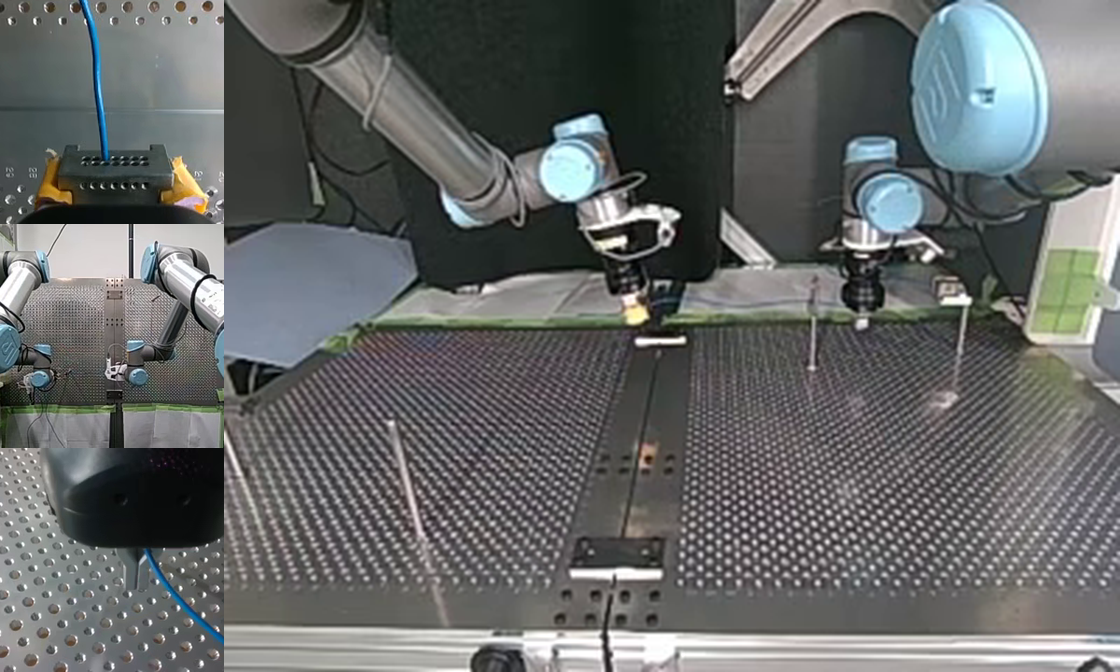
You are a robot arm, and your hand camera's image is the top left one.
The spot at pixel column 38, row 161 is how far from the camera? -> It's about 273mm away.
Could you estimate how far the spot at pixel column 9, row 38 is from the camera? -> Approximately 259mm.
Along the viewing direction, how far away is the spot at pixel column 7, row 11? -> About 256mm from the camera.
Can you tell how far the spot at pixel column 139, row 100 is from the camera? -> Roughly 262mm.
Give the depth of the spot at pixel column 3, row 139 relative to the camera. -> The spot at pixel column 3, row 139 sits about 272mm away.
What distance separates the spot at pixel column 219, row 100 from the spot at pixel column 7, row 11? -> About 181mm, straight-line.
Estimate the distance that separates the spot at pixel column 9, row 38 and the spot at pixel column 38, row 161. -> My estimate is 103mm.
